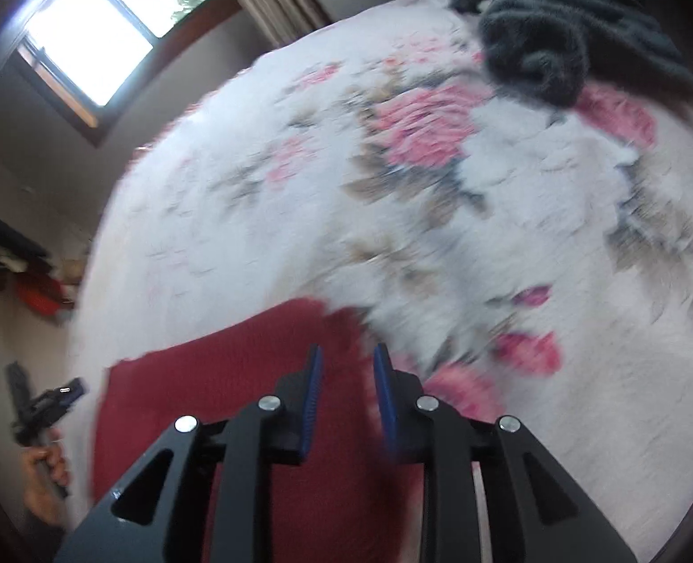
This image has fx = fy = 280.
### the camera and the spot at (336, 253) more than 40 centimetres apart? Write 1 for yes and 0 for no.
0

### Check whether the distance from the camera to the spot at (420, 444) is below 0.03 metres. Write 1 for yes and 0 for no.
0

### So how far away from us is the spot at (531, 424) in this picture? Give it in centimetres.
The depth is 9.3 centimetres.

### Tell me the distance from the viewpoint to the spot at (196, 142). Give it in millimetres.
Somewhere near 538 millimetres.

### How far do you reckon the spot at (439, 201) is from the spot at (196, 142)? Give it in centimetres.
I'd say 63.8 centimetres.

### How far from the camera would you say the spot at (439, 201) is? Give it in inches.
6.7 inches or so.

